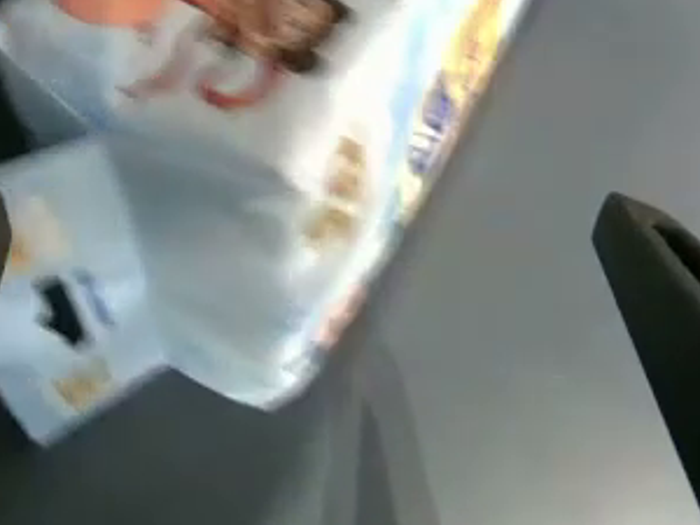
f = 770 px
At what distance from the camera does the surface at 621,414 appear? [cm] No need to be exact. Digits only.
22
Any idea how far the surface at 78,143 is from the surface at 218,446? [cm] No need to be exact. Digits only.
10
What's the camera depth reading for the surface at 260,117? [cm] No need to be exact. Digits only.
14
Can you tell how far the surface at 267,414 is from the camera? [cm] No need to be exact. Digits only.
22
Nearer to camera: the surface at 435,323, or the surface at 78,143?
surface at 78,143
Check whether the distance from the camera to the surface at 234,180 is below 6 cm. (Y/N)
N
